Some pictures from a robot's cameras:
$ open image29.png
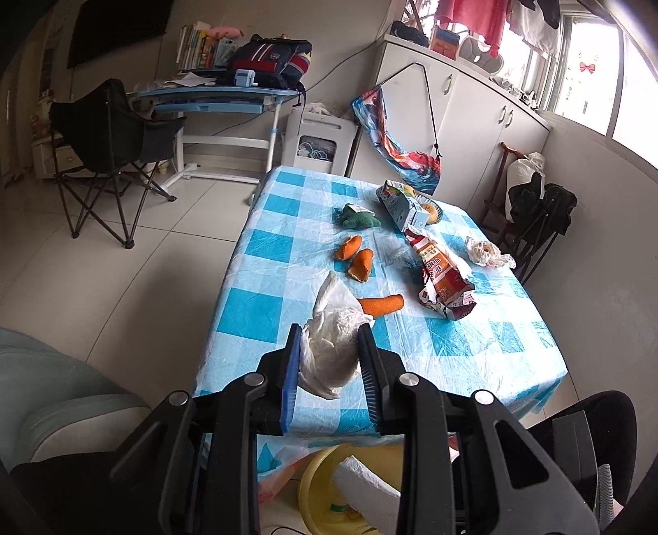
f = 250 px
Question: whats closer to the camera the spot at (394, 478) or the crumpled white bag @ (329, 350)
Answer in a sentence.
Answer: The spot at (394, 478) and the crumpled white bag @ (329, 350) differ in depth, and the closer of them is the crumpled white bag @ (329, 350).

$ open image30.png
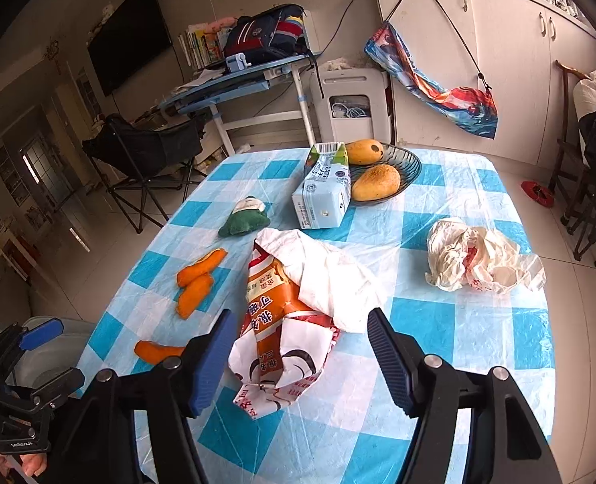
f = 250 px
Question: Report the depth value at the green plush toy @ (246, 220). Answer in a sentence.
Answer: The z-distance from the camera to the green plush toy @ (246, 220) is 272 mm.

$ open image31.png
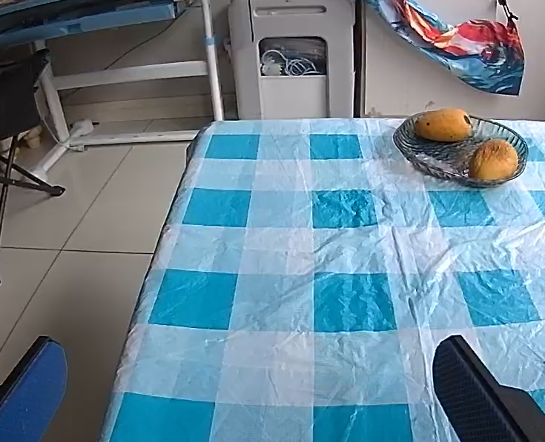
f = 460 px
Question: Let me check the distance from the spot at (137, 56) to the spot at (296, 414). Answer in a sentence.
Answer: Taking depth into account, the spot at (137, 56) and the spot at (296, 414) are 1478 mm apart.

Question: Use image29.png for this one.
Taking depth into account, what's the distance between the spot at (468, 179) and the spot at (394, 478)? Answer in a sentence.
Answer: The distance of the spot at (468, 179) from the spot at (394, 478) is about 1511 mm.

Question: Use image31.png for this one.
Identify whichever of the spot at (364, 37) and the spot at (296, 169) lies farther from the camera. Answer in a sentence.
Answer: In terms of distance to the camera, between the spot at (364, 37) and the spot at (296, 169) the larger belongs to the spot at (364, 37).

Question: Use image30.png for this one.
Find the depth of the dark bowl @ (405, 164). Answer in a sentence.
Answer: The range from the camera to the dark bowl @ (405, 164) is 301 mm.

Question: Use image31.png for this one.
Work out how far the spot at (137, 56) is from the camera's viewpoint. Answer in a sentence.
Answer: The spot at (137, 56) lies at roughly 1462 mm from the camera.

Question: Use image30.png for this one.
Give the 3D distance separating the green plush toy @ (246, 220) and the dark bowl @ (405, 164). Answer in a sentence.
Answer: The dark bowl @ (405, 164) lies at a distance from the green plush toy @ (246, 220) of about 220 mm.

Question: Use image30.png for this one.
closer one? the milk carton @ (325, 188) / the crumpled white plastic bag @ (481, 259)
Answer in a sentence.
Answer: Of the milk carton @ (325, 188) and the crumpled white plastic bag @ (481, 259), the shallower in depth is the crumpled white plastic bag.

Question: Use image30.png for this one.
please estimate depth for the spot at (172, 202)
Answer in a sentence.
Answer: From the lens, the spot at (172, 202) is about 1365 mm away.

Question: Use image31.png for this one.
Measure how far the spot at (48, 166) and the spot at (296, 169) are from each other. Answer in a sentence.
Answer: distance from the spot at (48, 166) to the spot at (296, 169) is roughly 1198 mm

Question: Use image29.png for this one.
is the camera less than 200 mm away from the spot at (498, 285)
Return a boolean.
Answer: False

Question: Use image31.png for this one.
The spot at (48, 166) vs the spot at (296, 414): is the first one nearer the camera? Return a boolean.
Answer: False

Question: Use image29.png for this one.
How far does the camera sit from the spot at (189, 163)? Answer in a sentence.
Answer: The distance between the lens and the spot at (189, 163) is 1436 mm.

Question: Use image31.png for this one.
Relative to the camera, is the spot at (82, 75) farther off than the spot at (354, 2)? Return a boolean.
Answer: True

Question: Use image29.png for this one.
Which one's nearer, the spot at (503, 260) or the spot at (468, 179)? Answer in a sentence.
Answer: For the spot at (503, 260) versus the spot at (468, 179), closer to the camera is the spot at (503, 260).

